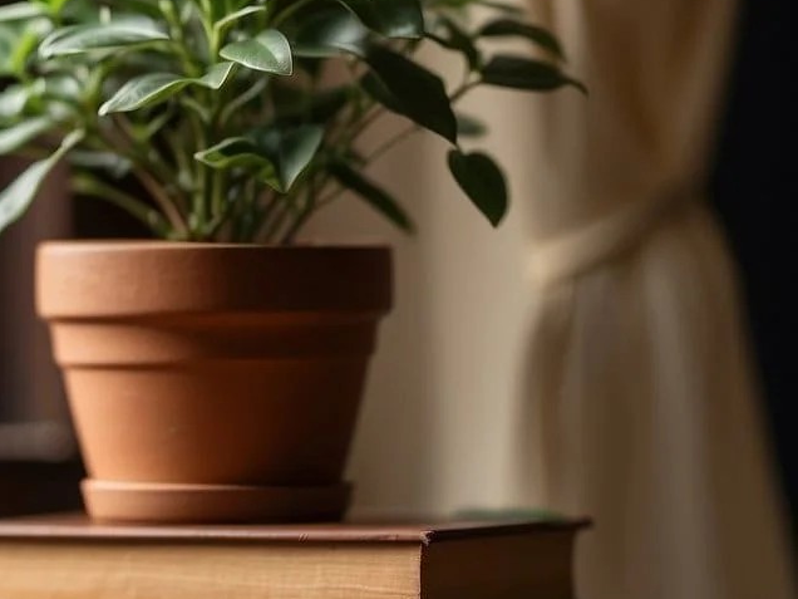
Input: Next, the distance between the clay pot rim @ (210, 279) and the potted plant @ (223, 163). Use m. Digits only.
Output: 0.04
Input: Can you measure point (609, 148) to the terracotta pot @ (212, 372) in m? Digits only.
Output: 0.27
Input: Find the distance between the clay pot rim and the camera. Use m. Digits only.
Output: 0.96
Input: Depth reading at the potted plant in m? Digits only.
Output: 0.94
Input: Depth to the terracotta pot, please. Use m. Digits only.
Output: 0.97
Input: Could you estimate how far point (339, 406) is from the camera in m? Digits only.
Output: 0.99
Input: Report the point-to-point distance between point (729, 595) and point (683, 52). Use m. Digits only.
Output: 0.22
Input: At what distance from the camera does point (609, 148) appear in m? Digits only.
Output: 1.18
